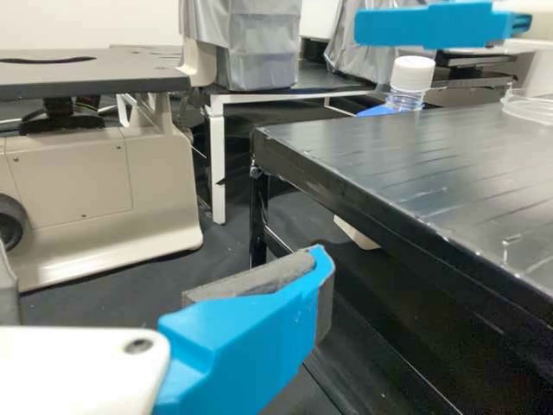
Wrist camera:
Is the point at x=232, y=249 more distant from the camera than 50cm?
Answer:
No
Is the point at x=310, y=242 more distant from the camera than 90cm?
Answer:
No
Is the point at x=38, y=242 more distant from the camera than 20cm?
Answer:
Yes
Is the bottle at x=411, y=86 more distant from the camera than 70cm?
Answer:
No
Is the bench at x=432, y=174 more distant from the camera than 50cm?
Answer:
No
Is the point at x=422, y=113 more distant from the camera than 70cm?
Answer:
No
